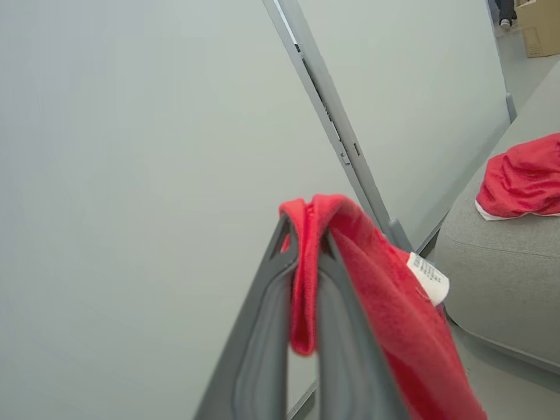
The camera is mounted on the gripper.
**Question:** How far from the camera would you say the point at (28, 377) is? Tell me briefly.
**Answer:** It's roughly 420 mm from the lens.

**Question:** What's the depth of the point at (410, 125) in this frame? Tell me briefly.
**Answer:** Maybe 838 mm.

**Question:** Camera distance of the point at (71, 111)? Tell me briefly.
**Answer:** Somewhere near 423 mm.

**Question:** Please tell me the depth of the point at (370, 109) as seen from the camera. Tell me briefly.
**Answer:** I'd say 752 mm.

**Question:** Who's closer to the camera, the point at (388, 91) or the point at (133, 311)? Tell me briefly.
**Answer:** The point at (133, 311) is closer.

